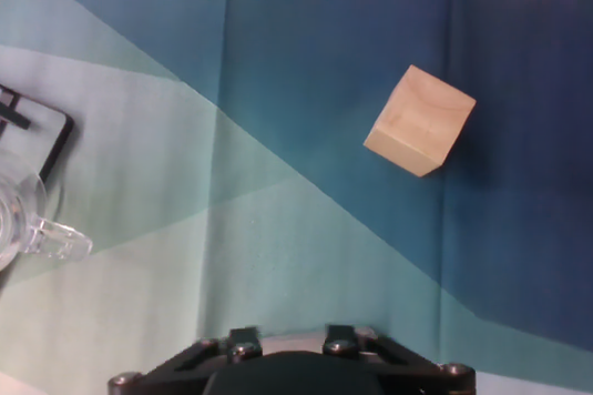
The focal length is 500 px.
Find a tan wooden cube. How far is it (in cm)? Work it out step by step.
Pixel: (425, 114)
Edges: (397, 164), (442, 82)
Size in the image = sqrt((442 - 397)**2 + (164 - 82)**2) = 94 px
Actual size ~ 7.8 cm
Distance = focal length * actual size / size in the image = 500 * 7.8 / 94 = 41.5 cm
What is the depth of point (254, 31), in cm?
45.6
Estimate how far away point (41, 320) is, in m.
0.416
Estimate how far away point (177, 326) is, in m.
0.420
